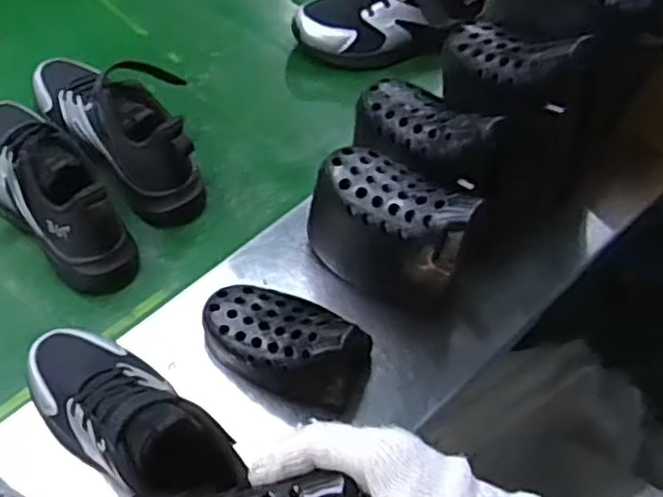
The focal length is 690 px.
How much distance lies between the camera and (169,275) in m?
0.663

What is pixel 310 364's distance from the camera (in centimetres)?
52.3

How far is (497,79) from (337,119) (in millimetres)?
226

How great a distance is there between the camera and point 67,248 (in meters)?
0.613

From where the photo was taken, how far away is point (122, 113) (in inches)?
25.97

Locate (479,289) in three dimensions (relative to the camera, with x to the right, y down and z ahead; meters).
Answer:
(0.128, 0.039, 0.631)

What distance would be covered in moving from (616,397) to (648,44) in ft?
2.132

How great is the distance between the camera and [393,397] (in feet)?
1.913

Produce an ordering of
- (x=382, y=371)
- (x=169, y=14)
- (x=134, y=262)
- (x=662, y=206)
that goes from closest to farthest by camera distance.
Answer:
(x=382, y=371), (x=134, y=262), (x=169, y=14), (x=662, y=206)

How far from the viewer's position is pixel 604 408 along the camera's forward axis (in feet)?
3.613

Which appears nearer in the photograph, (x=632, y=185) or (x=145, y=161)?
(x=145, y=161)

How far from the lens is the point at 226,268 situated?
2.179ft

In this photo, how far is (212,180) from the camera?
0.749 m

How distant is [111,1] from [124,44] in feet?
0.252

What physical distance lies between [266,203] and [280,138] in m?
0.087

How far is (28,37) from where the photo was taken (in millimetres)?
863

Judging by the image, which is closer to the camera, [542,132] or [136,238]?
[542,132]

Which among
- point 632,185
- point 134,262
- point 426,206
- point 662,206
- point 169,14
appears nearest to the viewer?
point 426,206

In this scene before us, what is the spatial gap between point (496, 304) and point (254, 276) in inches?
8.76

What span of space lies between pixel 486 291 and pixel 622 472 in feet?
1.904

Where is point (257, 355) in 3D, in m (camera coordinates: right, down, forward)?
(-0.059, 0.085, 0.535)

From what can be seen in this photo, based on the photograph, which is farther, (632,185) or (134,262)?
(632,185)

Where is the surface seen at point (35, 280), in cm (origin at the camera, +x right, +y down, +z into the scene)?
(-28.9, 3.0, 64.0)
